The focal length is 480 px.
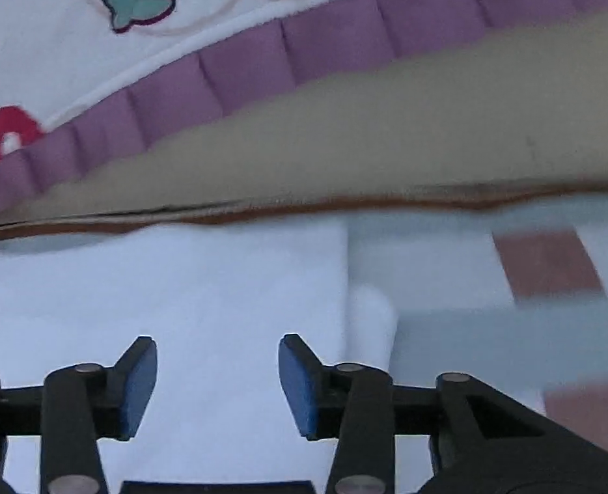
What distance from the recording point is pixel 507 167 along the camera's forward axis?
1.184ft

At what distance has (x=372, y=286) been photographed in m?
0.32

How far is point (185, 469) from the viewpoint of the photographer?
21.9 centimetres

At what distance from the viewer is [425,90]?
319 millimetres

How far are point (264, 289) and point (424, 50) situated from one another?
0.19 m

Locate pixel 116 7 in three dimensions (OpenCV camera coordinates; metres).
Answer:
(-0.120, -0.162, 0.279)

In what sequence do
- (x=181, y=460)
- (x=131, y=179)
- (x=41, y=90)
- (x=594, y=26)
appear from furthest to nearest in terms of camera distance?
(x=131, y=179) > (x=41, y=90) > (x=594, y=26) > (x=181, y=460)

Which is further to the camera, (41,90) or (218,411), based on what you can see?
(41,90)

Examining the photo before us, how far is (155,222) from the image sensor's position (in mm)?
390

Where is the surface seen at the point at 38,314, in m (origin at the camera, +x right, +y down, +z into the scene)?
(-0.196, 0.052, 0.319)

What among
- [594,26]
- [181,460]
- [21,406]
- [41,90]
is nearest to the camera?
[21,406]

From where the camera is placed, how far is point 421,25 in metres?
0.27

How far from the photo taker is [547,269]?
30.5 cm

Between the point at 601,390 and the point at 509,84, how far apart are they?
212mm

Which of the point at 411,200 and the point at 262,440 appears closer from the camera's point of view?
the point at 262,440

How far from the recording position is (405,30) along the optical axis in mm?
271

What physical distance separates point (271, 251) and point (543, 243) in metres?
0.20

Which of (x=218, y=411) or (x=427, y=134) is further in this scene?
(x=427, y=134)

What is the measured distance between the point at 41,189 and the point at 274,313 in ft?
0.79

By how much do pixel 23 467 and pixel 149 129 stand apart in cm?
24.6

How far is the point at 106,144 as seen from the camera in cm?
34.6

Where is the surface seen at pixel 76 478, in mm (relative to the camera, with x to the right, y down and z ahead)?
(-29, 32, 54)

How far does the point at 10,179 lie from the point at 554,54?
0.45 metres
